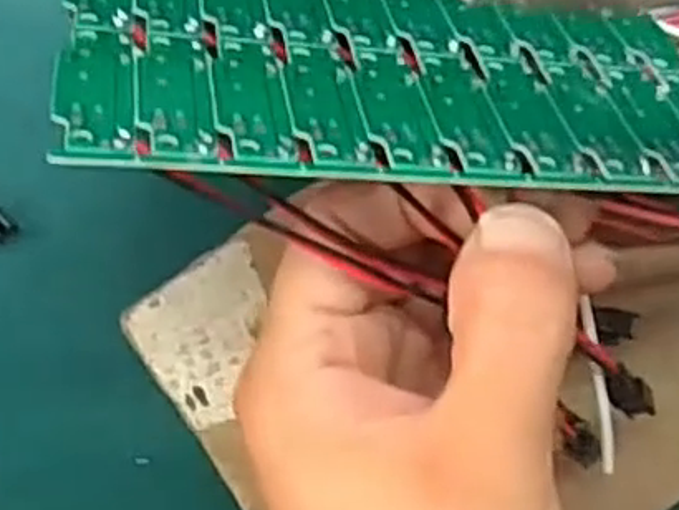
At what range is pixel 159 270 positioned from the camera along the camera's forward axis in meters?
0.269

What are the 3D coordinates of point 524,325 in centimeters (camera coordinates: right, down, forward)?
(3.3, 1.2, 18.7)

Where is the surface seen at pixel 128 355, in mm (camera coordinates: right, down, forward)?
(-54, 25, 270)

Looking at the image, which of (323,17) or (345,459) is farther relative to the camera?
(323,17)

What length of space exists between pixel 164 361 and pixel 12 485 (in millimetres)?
49

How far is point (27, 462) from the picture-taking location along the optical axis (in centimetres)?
26.8

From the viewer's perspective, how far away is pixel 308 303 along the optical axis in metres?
0.209

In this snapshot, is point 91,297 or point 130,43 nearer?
point 130,43

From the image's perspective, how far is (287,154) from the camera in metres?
0.185

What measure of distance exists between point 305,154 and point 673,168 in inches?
2.88

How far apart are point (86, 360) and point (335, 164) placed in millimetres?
112

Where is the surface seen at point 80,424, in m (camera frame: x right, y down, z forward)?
(-0.066, 0.043, 0.269)

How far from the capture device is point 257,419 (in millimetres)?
207

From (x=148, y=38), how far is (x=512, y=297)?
87 mm

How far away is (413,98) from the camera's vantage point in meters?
0.208

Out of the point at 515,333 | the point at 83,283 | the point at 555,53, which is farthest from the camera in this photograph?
the point at 83,283

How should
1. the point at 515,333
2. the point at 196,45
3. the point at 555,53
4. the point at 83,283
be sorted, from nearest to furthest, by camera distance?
the point at 515,333 → the point at 196,45 → the point at 555,53 → the point at 83,283

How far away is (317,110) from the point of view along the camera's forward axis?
198mm

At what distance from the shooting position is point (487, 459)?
0.618 ft

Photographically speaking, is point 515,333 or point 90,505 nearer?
point 515,333

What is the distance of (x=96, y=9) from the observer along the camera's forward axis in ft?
0.698

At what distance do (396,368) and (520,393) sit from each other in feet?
0.137
